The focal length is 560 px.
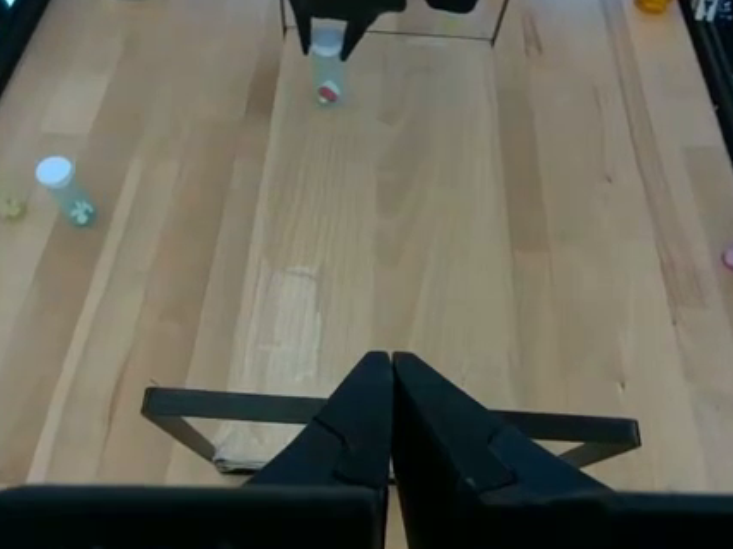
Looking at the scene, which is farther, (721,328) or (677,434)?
(721,328)

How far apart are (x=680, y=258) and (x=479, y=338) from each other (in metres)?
0.225

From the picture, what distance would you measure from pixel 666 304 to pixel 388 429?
0.461 metres

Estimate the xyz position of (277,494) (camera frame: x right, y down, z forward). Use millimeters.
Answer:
(-6, 14, 36)

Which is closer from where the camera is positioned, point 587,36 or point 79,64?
point 79,64

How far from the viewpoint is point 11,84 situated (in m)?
0.530

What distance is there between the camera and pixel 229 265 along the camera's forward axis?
0.452 meters

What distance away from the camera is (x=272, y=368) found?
1.204ft

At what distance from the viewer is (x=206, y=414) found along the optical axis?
208 mm

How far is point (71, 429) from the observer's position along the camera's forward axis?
37.8 cm

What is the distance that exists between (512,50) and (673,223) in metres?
0.247

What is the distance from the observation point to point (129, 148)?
1.652 ft

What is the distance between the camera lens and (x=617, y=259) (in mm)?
483

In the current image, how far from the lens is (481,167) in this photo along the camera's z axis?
46.3cm

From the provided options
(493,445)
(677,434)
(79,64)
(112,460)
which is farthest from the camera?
(79,64)

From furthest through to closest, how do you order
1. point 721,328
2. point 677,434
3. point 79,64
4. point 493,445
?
point 79,64, point 721,328, point 677,434, point 493,445

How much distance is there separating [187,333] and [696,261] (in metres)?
0.430

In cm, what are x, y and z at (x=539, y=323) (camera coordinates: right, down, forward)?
(13.7, 3.9, 44.7)

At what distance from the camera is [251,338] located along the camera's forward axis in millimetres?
376

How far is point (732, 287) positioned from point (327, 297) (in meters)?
0.346

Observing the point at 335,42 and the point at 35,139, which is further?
the point at 35,139

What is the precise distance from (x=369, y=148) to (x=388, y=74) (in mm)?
88

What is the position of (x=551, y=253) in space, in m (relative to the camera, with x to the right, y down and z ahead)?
(0.157, -0.018, 0.480)
